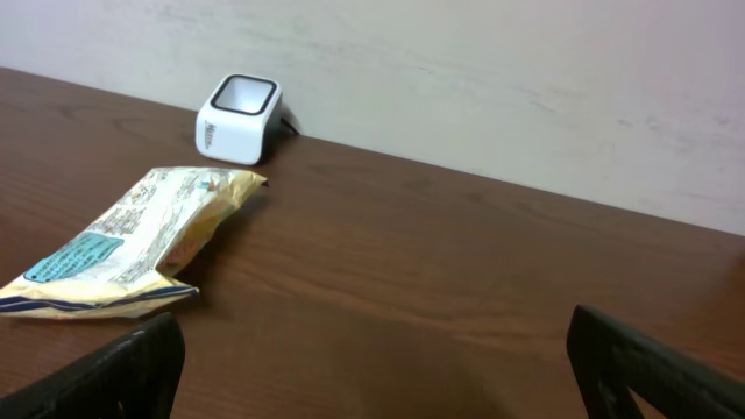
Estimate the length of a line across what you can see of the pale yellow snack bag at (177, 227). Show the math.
Actual size ≈ 19.4 cm
Edge pixels: (64, 318), (249, 171)
Size in pixels = √((249 − 64)² + (318 − 171)²) = 236 px
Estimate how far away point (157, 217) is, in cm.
30.9
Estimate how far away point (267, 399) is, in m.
0.245
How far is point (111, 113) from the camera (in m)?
0.571
